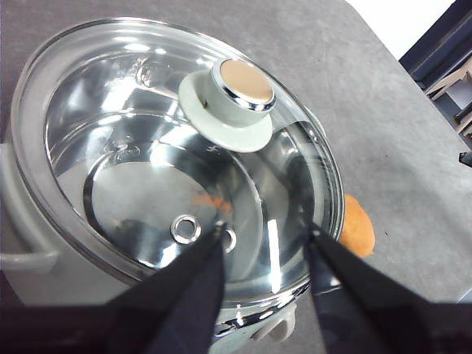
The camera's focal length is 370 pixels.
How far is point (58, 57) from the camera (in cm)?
24.8
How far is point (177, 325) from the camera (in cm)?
8.0
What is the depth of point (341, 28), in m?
0.95
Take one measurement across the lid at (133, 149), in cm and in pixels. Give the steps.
Real span ~ 23.7 cm
Edge pixels: (11, 123), (342, 194)
Span in the image = sqrt((342 - 11)**2 + (194 - 123)**2) = 339 px
